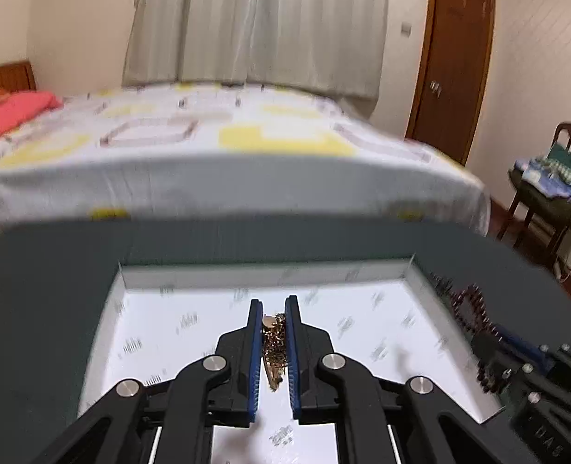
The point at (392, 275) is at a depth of 0.3 m.
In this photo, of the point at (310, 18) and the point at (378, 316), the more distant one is the point at (310, 18).
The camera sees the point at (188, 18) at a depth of 1.2 m.
